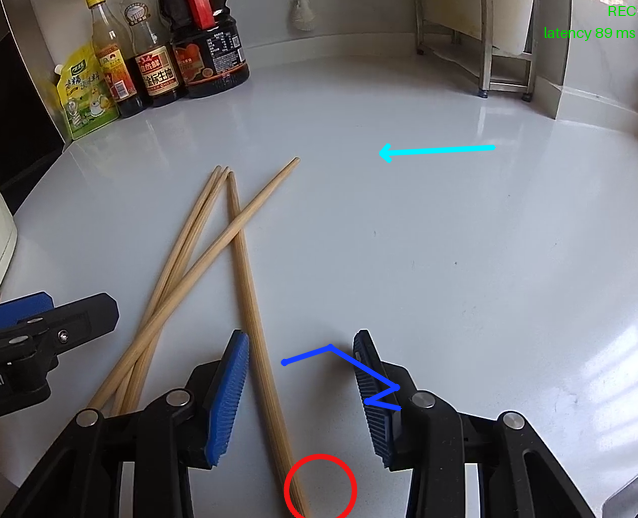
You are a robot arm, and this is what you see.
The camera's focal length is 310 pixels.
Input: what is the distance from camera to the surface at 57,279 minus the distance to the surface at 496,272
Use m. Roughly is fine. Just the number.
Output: 0.04
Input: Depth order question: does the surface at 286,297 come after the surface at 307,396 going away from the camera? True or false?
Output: true
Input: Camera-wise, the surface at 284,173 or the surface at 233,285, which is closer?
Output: surface at 233,285
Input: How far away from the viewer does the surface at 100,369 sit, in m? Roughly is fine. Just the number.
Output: 0.13
